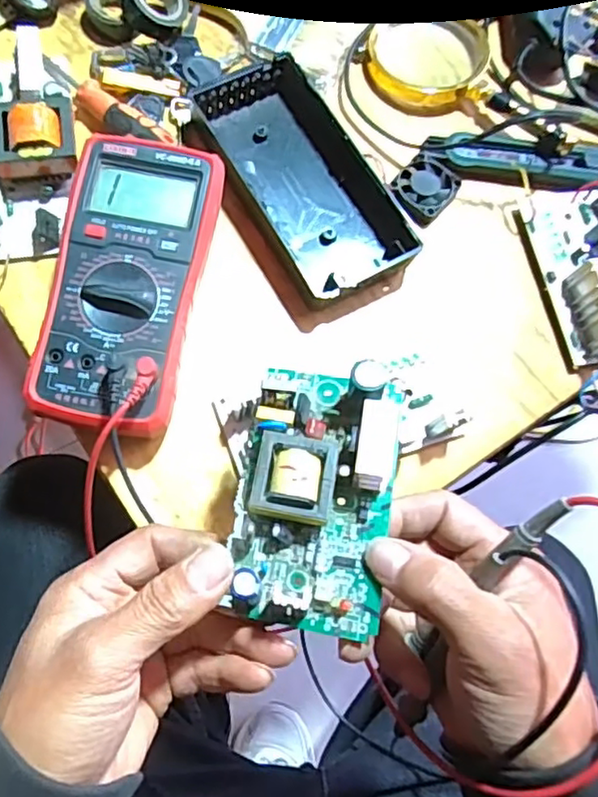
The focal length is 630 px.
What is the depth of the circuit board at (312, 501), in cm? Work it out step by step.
Edge pixels: (360, 360), (328, 636)
Physical size ≈ 13.1 cm
Apparent size = √((360 − 328)² + (636 − 360)²) = 278 px
Depth = focal length × physical size / apparent size = 630 × 13.1 / 278 = 29.7 cm
